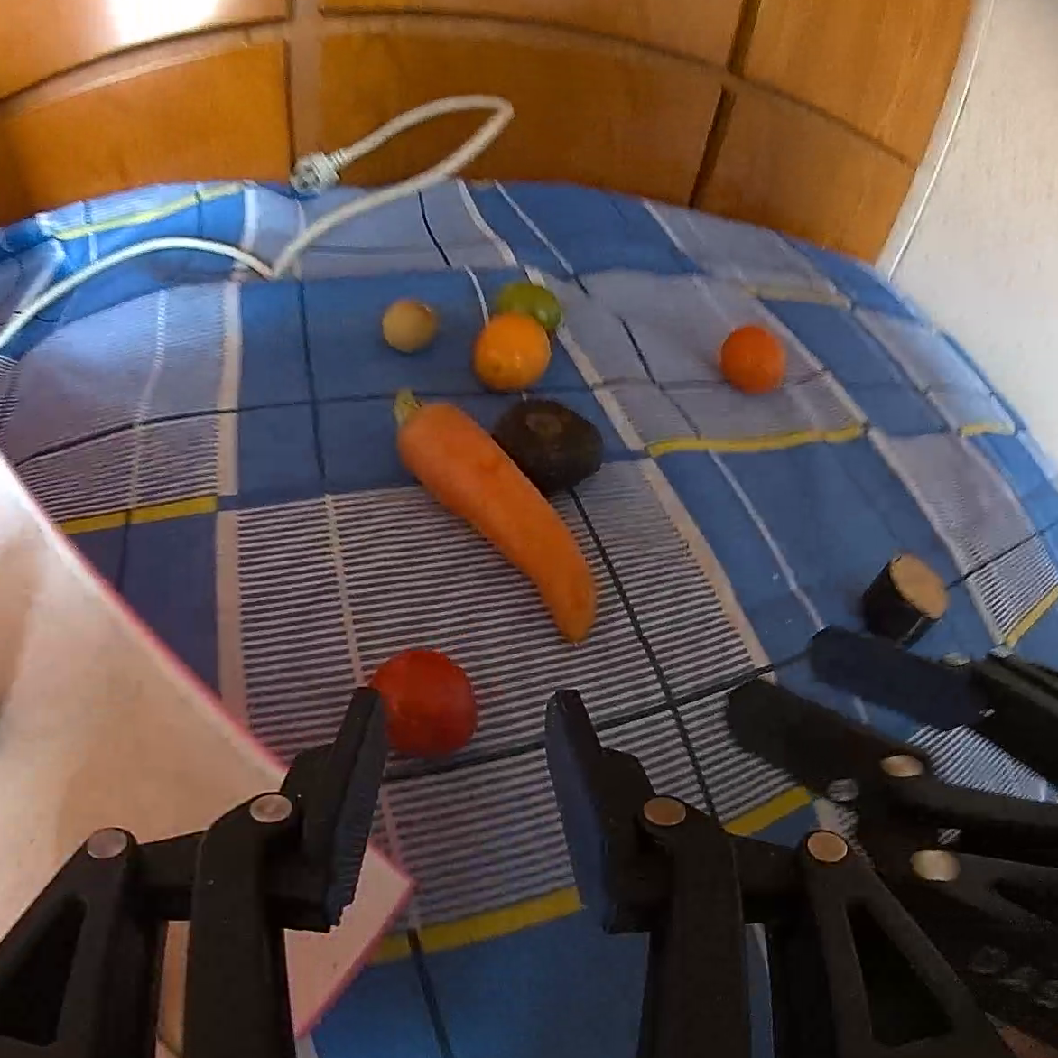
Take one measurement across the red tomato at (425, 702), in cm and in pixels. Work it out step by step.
Physical size ≈ 3.1 cm
Edges: (409, 649), (444, 759)
Size in the image = √((444 − 409)² + (759 − 649)²) = 115 px
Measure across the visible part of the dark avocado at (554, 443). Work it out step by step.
Physical size ≈ 4.0 cm
Edges: (518, 401), (585, 479)
Size in the image = √((585 − 518)² + (479 − 401)²) = 103 px
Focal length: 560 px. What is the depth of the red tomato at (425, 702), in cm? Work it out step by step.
Depth = focal length × physical size ÷ size in the image = 560 × 3.1 ÷ 115 = 15.1 cm
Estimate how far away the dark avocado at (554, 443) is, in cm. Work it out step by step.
Depth = focal length × physical size ÷ size in the image = 560 × 4.0 ÷ 103 = 21.7 cm
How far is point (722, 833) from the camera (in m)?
0.070
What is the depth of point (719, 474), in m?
0.231
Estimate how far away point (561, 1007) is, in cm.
11.0
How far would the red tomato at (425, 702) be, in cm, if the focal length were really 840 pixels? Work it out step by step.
Depth = focal length × physical size ÷ size in the image = 840 × 3.1 ÷ 115 = 22.6 cm
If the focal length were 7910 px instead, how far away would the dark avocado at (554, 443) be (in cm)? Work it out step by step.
Depth = focal length × physical size ÷ size in the image = 7910 × 4.0 ÷ 103 = 307.2 cm
